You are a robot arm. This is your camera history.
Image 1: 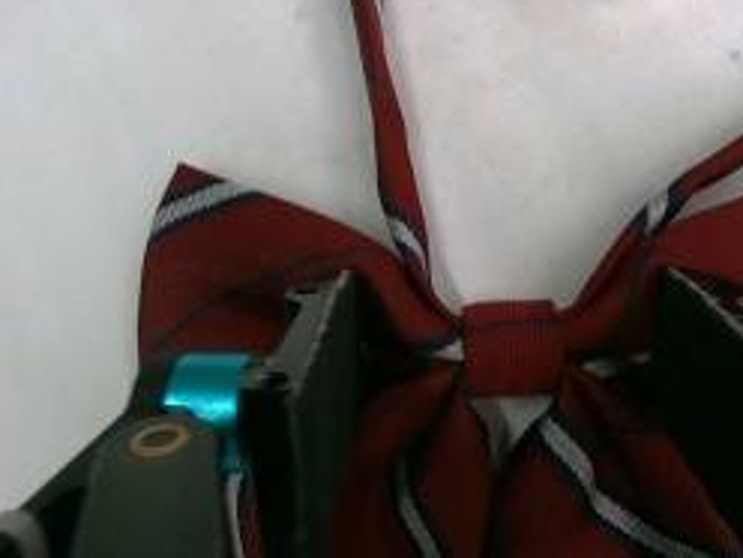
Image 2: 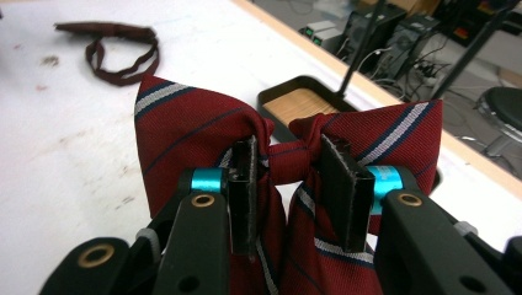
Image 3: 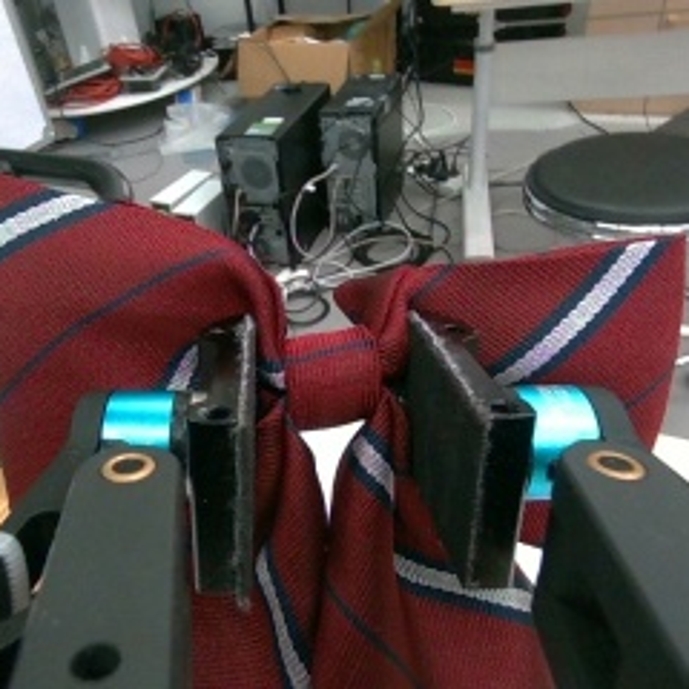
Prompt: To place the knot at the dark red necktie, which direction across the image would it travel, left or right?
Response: left

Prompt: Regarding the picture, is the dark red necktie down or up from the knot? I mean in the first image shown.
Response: down

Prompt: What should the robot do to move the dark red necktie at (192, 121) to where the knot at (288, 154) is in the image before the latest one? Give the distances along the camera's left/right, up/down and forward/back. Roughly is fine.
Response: right 4 cm; down 1 cm; back 0 cm

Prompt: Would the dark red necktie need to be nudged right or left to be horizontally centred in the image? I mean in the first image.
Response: left

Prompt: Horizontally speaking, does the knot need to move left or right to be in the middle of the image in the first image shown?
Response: left

